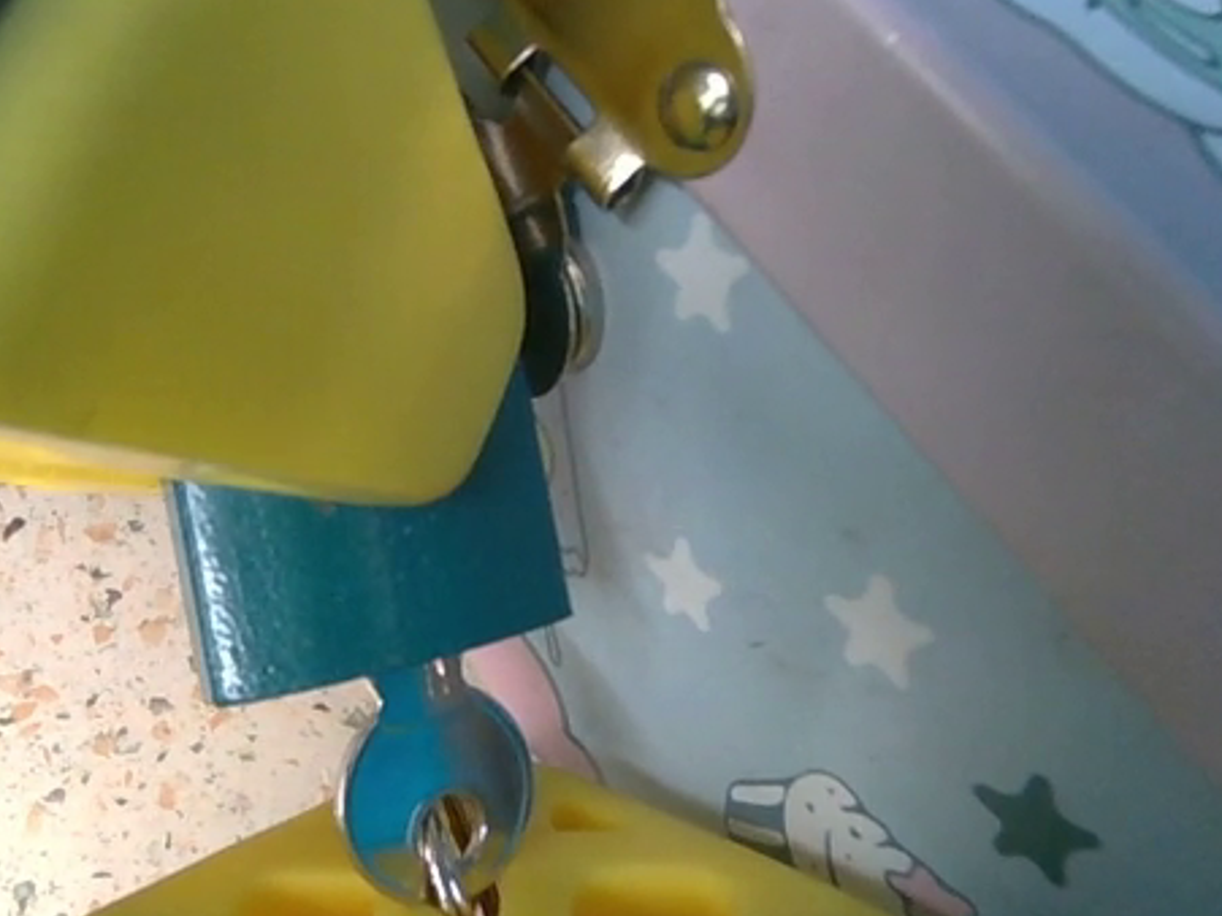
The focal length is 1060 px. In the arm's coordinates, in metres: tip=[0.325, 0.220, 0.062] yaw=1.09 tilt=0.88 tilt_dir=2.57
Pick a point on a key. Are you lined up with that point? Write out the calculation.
Key: at (440, 743)
Where the gripper would land if lowered vertically: (480, 824)
Gap right in the picture ≈ -0.005 m
Gap up in the picture ≈ 0.003 m
Picture right, in the arm's axes = (cos(yaw), sin(yaw)) = (cos(1.09), sin(1.09)) = (0.462, 0.887)
Picture up, in the arm's axes = (-sin(yaw), cos(yaw)) = (-0.887, 0.462)
Move = gap right × picture right + gap up × picture up = -0.005 × (0.462, 0.887) + 0.003 × (-0.887, 0.462) = (-0.005, -0.003) m
Target = tip + move = (0.325, 0.220) + (-0.005, -0.003) = (0.320, 0.217) m
Length of the move = √((-0.005)² + (-0.003)²) = 0.006 m
Lined up (within 0.02 m)? 0.006 < 0.02, so yes
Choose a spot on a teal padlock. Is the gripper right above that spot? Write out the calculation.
Teal padlock: at (307, 594)
Where the gripper would land if lowered vertically: (480, 824)
Gap right in the picture ≈ -0.014 m
Gap up in the picture ≈ 0.011 m
Picture right, in the arm's axes = (cos(yaw), sin(yaw)) = (cos(1.09), sin(1.09)) = (0.462, 0.887)
Picture up, in the arm's axes = (-sin(yaw), cos(yaw)) = (-0.887, 0.462)
Move = gap right × picture right + gap up × picture up = -0.014 × (0.462, 0.887) + 0.011 × (-0.887, 0.462) = (-0.016, -0.007) m
Target = tip + move = (0.325, 0.220) + (-0.016, -0.007) = (0.309, 0.213) m
Length of the move = √((-0.016)² + (-0.007)²) = 0.017 m
Lined up (within 0.02 m)? 0.017 < 0.02, so yes
